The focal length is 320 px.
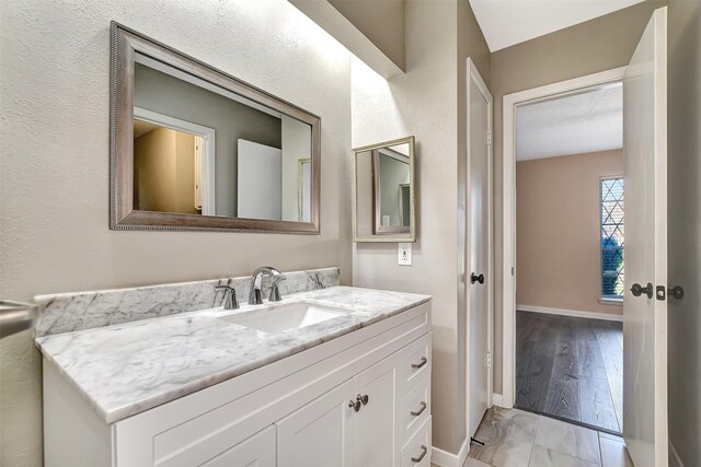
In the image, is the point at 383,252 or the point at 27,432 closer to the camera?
the point at 27,432

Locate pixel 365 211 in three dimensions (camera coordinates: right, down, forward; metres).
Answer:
(0.09, -0.13, 1.90)

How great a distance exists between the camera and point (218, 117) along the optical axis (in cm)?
131

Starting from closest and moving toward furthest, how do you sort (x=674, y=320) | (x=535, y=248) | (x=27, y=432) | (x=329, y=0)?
(x=27, y=432)
(x=329, y=0)
(x=674, y=320)
(x=535, y=248)

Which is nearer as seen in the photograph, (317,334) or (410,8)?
(317,334)

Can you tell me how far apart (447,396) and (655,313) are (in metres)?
0.96

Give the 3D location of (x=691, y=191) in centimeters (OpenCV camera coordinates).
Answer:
(152, -19, 144)

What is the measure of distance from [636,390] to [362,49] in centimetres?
215

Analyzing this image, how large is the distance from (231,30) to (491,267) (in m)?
2.05

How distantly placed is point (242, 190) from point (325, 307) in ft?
2.02

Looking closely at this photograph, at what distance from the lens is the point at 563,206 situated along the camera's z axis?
16.1 ft

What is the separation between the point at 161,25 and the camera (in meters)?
1.13

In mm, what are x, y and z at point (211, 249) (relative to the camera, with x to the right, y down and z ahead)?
(-543, 64, 1270)

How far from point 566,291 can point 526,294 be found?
1.80ft

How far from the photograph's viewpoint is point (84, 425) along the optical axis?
61cm

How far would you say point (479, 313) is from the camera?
6.66 feet

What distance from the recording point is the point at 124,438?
20.3 inches

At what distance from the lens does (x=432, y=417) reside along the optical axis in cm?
168

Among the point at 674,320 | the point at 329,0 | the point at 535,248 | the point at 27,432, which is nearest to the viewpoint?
the point at 27,432

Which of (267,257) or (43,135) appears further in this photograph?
(267,257)

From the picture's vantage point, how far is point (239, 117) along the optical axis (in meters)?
1.39

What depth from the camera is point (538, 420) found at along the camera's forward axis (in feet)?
6.77

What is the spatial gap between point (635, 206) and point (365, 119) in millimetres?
1485
